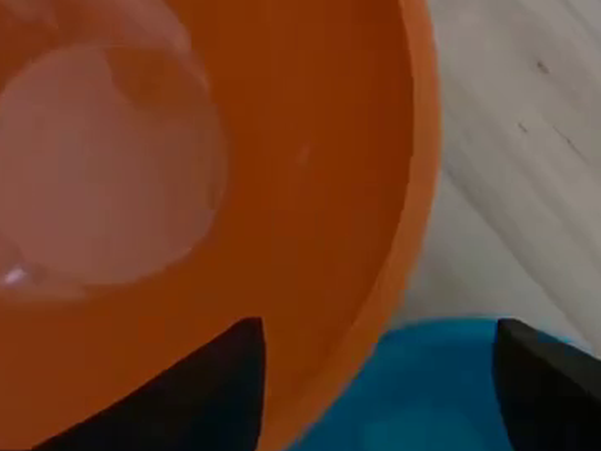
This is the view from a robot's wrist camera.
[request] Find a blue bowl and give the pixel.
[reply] (425, 428)
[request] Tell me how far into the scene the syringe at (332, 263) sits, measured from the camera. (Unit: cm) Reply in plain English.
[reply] I don't see the syringe anywhere in the frame.
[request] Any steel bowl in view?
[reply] No.
